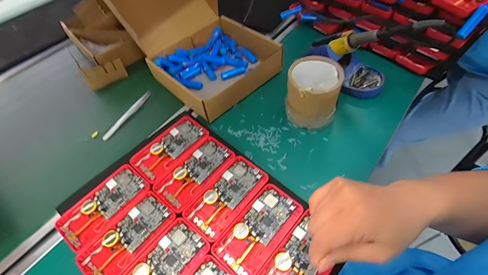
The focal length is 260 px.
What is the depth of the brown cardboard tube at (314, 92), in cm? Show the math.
Endpoints: (314, 55), (314, 129)
Real span ≈ 12.3 cm
Span in pixels = 129 - 55 = 74 px
Depth = focal length * real span / span in pixels = 260 * 12.3 / 74 = 43.2 cm
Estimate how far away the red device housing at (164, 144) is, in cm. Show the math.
Endpoints: (141, 174), (198, 122)
Real span ≈ 12.6 cm
Span in pixels = sqrt((198 - 141)^2 + (174 - 122)^2) = 77 px
Depth = focal length * real span / span in pixels = 260 * 12.6 / 77 = 42.5 cm
